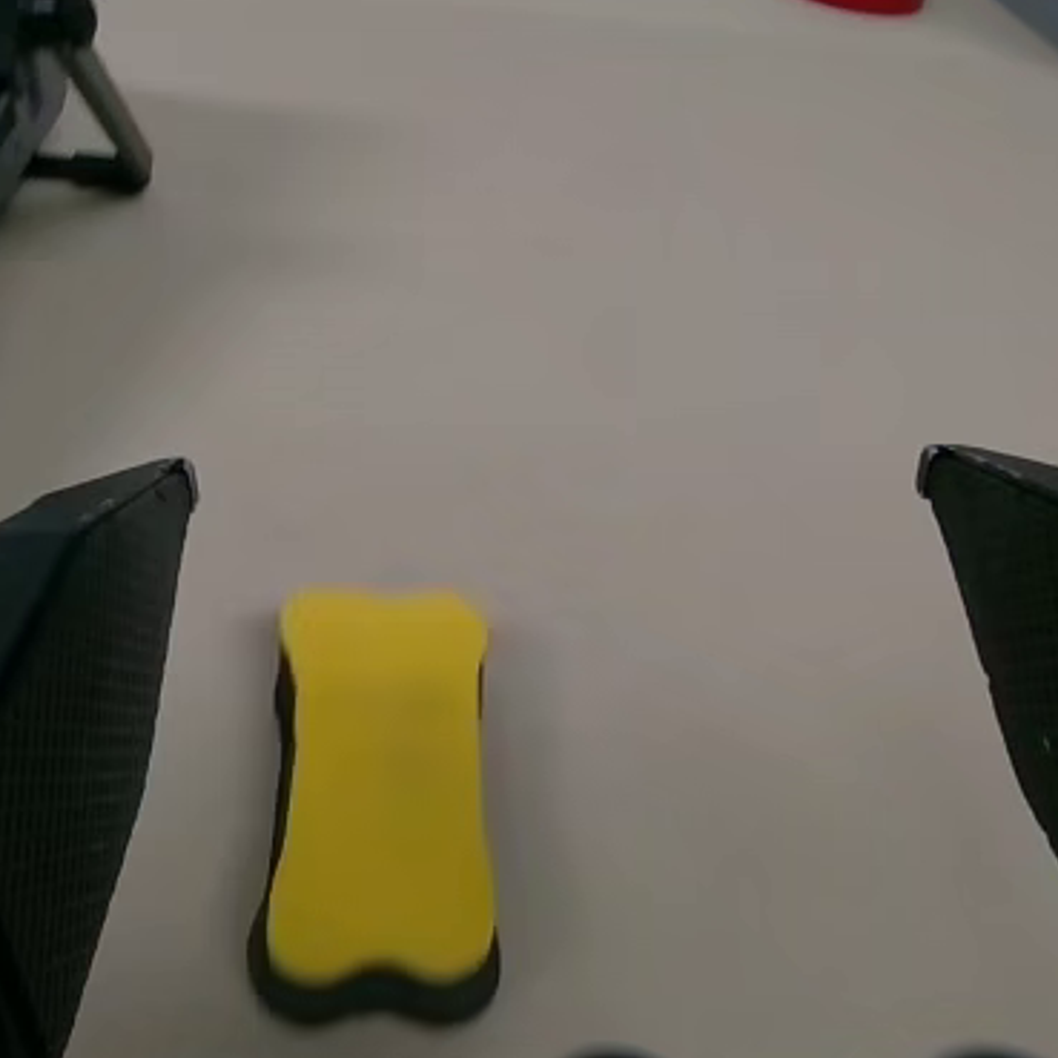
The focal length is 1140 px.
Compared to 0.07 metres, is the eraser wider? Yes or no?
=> no
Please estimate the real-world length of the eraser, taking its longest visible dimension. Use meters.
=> 0.066 metres
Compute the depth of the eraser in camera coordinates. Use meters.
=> 0.170 metres
